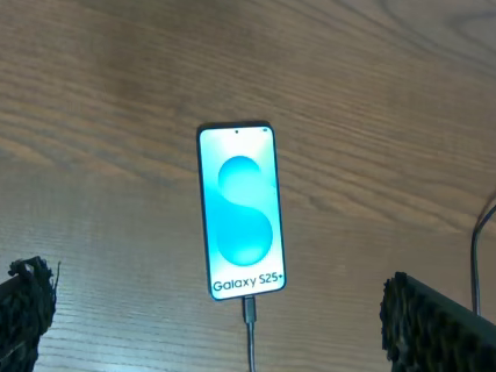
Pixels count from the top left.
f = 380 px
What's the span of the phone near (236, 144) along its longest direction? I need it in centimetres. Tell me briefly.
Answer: Maybe 16.2 cm.
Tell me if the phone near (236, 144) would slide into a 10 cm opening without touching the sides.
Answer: yes
